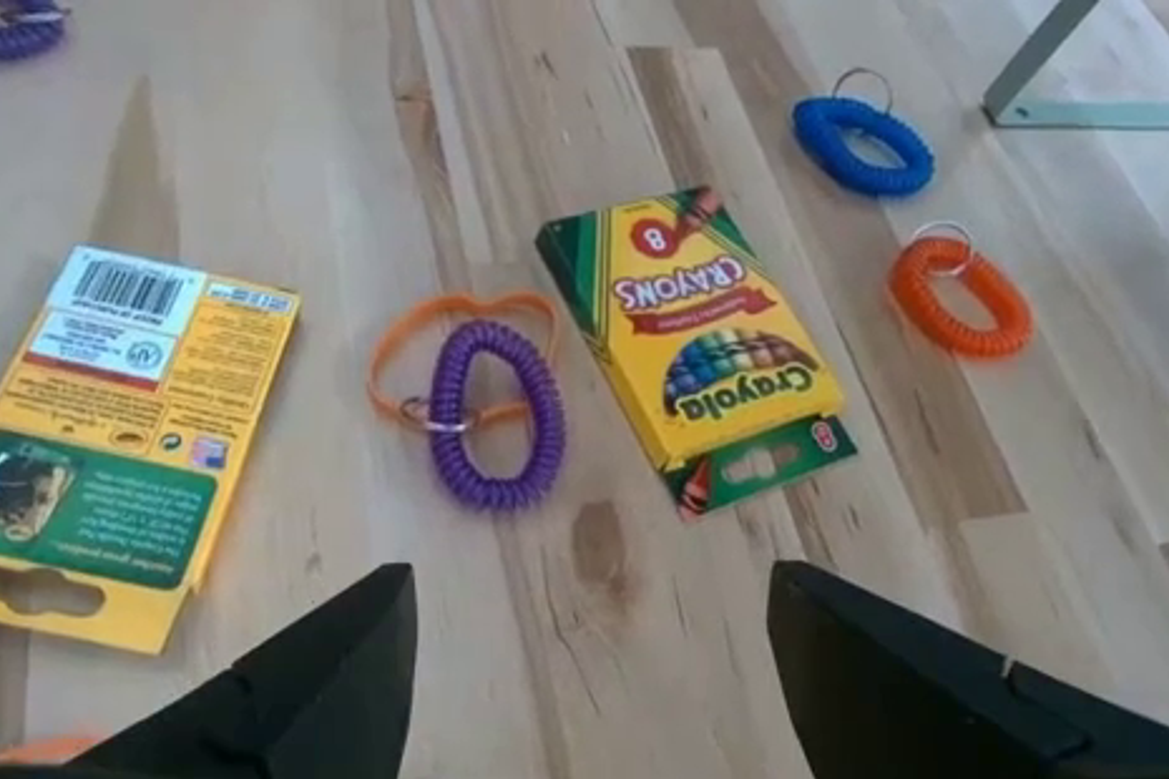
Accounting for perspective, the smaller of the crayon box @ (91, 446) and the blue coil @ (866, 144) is the blue coil.
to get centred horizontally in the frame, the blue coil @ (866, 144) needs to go left.
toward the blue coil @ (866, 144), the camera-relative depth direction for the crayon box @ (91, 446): farther
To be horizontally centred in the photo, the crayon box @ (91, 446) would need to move right.
